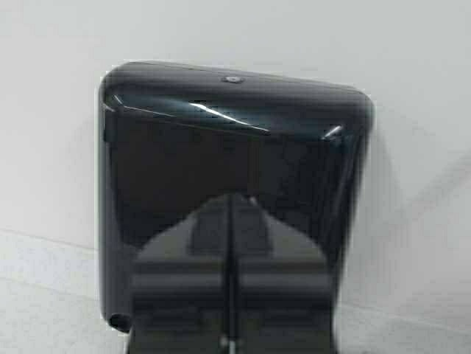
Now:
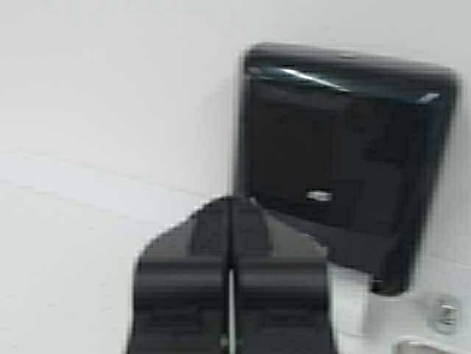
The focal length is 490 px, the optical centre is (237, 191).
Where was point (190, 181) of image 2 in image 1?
[66, 229]
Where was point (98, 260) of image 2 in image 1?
out of view
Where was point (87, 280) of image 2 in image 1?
out of view
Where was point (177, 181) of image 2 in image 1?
[51, 230]
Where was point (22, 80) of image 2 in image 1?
out of view
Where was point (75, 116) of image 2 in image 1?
out of view
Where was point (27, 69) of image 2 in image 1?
out of view
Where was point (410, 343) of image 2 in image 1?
out of view
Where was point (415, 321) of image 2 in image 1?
out of view
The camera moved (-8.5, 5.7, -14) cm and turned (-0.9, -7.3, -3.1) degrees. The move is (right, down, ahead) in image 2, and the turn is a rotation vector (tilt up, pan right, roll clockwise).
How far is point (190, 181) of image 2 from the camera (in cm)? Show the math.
Match in image 1: (66, 229)
Lens distortion: small
Corrected for the turn = (66, 229) rotated by (0.9, 7.3, 3.1) degrees = (132, 213)
Shift in x = 132 - 190 = -58 px
Pixels from centre = 132 - 237 = -105 px
Depth = (focal length * move right - pixels from centre * move ahead) / shift = (490 * (-8.5) - (-105) * (-14)) / (-58) = (-4165 - 1470) / (-58) = -5635 / (-58) = 97.2 cm
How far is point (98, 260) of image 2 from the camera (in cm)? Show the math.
Match in image 1: out of view, so can't triangulate
Estimated depth ≈ 90.1 cm
